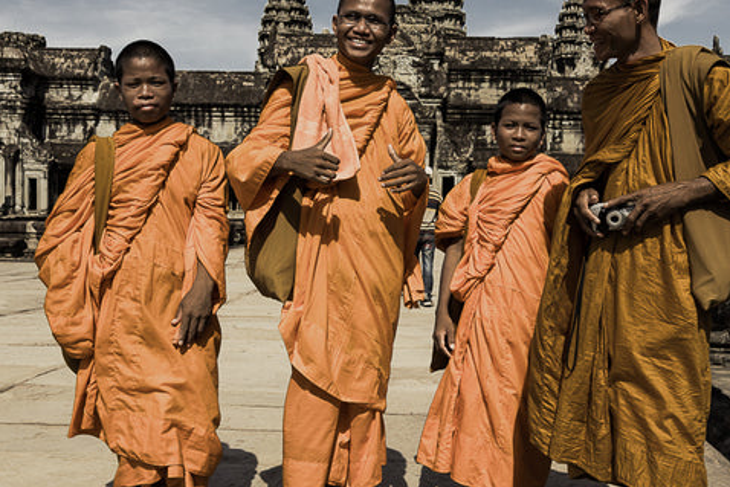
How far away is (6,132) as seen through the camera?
83.6 feet

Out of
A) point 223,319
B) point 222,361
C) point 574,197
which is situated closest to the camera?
point 574,197

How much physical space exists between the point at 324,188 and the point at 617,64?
94 centimetres

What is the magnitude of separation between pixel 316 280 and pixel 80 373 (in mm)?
832

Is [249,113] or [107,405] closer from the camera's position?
[107,405]

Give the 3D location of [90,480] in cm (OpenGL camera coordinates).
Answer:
(-110, -95, -295)

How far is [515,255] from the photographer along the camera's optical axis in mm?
2489

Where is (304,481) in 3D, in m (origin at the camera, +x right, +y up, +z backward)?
(-0.17, -0.69, -2.11)

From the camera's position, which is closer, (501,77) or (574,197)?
(574,197)

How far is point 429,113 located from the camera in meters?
21.8

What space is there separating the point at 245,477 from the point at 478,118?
20.5m

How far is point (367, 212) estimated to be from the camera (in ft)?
7.33

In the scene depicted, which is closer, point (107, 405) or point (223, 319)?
point (107, 405)

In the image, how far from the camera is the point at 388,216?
7.46 ft

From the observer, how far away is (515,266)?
8.13ft

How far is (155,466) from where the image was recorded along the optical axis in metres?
2.18

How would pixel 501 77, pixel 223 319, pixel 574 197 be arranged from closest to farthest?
pixel 574 197 < pixel 223 319 < pixel 501 77

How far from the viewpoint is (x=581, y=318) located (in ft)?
6.80

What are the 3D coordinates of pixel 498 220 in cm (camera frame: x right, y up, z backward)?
(47, 8, -255)

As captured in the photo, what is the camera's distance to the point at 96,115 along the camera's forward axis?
2605 centimetres

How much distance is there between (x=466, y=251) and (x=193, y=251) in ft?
3.15

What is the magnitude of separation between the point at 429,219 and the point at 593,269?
45.5 feet

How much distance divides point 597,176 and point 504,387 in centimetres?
76
